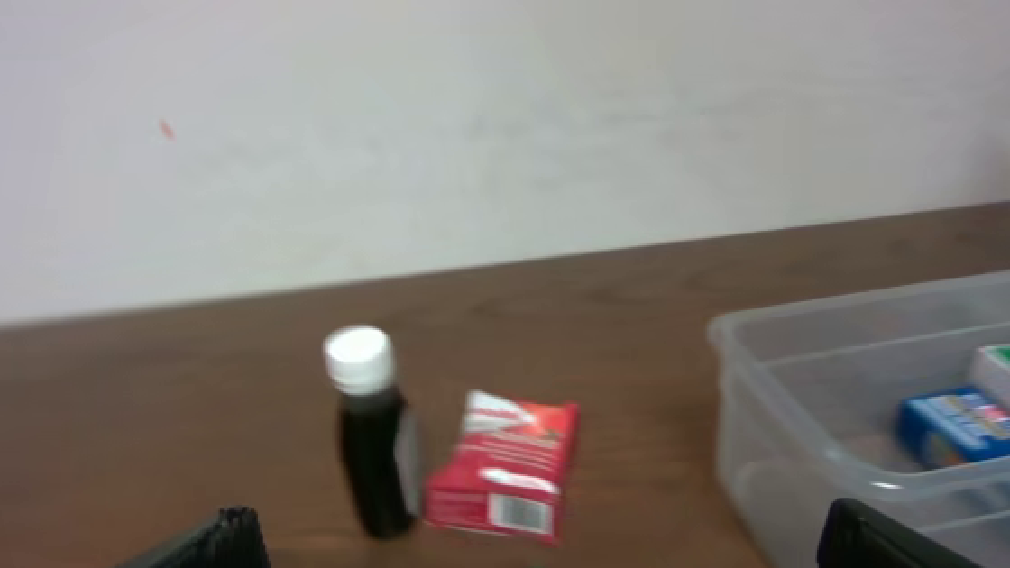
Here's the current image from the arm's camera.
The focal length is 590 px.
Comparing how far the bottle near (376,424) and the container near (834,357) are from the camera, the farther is the container.
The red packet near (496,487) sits twelve inches from the camera.
